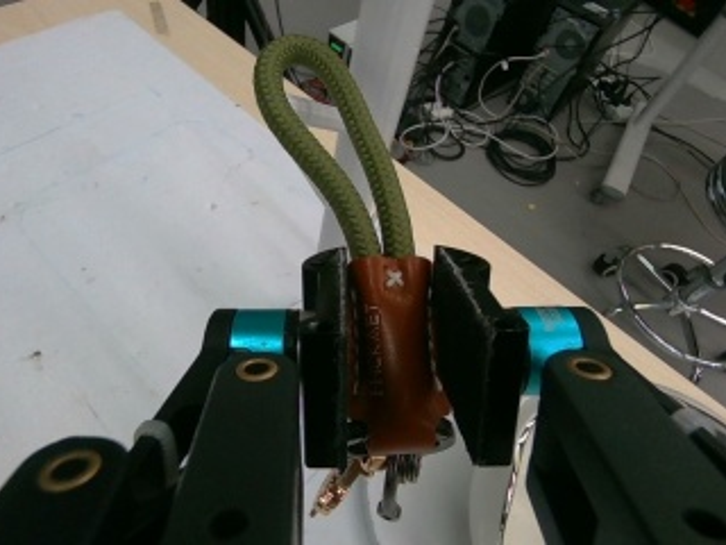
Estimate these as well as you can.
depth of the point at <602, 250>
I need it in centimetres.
about 134 centimetres
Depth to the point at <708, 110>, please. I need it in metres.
about 1.84 metres
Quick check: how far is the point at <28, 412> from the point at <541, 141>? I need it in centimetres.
about 152 centimetres
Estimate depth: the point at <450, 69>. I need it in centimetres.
about 154 centimetres
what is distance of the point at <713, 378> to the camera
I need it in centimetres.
about 117 centimetres
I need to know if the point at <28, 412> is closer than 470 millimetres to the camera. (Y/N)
Y
